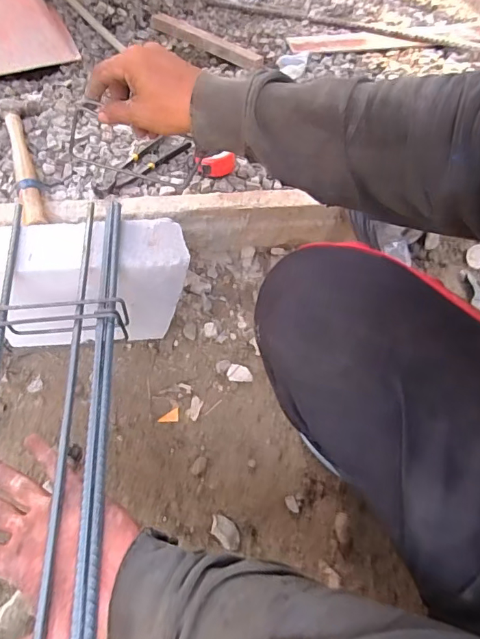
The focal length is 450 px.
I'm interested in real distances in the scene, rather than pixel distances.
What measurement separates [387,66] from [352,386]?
115.2 cm

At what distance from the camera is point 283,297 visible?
0.300m

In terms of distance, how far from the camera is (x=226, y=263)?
0.802m

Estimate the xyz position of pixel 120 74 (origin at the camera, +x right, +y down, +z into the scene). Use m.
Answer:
(-0.112, -0.230, 0.379)

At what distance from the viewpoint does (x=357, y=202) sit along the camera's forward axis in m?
0.424

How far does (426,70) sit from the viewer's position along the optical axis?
1.169 m

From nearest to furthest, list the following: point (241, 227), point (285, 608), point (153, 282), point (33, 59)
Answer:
point (285, 608) < point (153, 282) < point (241, 227) < point (33, 59)

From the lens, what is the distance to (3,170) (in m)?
0.722

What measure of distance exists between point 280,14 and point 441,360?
1406 mm

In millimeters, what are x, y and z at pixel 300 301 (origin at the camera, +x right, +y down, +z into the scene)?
(37, -14, 295)

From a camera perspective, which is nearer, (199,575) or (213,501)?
(199,575)

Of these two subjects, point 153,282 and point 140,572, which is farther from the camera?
point 153,282

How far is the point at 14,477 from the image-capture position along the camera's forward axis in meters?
0.395

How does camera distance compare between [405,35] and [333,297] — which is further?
[405,35]

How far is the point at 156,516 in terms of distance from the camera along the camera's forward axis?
1.945 feet

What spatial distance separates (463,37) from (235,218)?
39.77 inches

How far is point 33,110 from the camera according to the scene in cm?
78.6

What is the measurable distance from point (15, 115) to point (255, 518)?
2.565ft

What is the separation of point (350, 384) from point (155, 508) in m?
0.397

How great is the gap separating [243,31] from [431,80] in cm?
115.4

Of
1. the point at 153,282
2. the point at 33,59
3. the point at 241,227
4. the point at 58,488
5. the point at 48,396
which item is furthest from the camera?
the point at 33,59

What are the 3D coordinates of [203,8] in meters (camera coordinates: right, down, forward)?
(-0.113, -1.014, 1.314)

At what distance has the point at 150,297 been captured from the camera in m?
0.605
